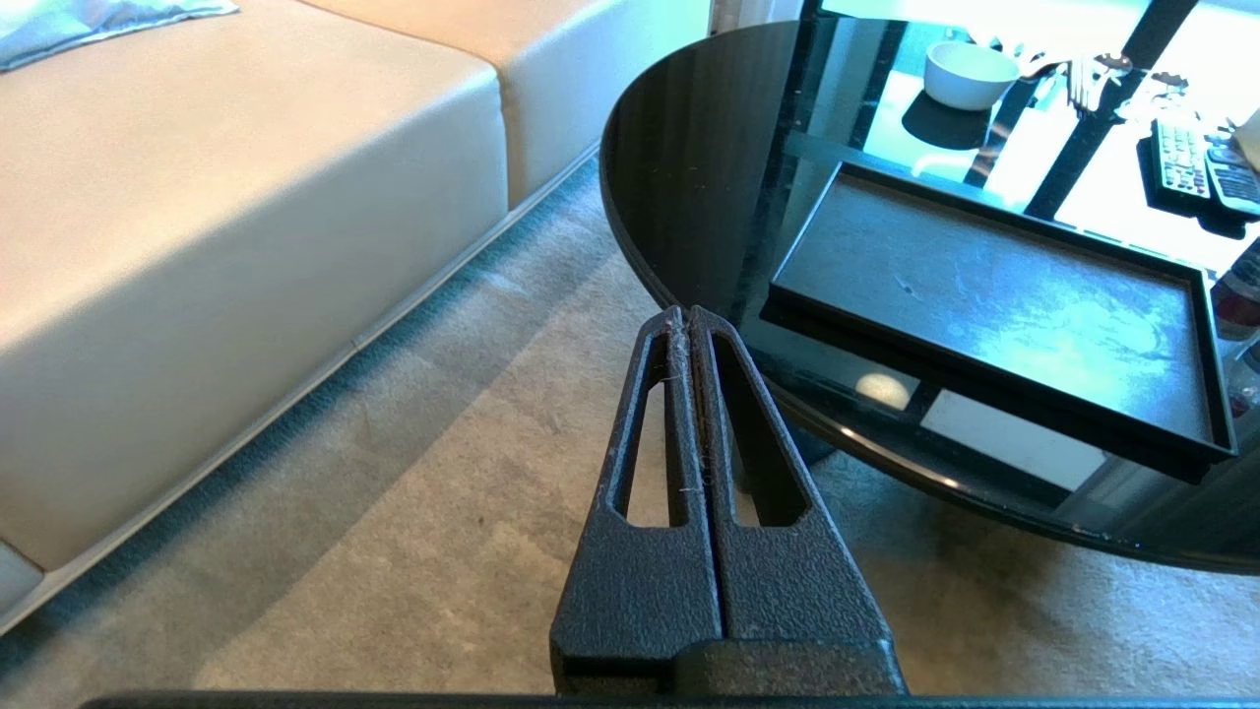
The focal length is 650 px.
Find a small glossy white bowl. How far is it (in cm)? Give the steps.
Location: (969, 72)
Edges: (925, 68), (1010, 85)
Apparent size = sqrt((1010 - 925)^2 + (85 - 68)^2) = 87 px
Real size: about 10.6 cm
Depth = focal length * real size / apparent size = 650 * 10.6 / 87 = 79.2 cm
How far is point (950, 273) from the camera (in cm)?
59.3
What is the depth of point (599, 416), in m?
1.019
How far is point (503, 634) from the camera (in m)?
0.787
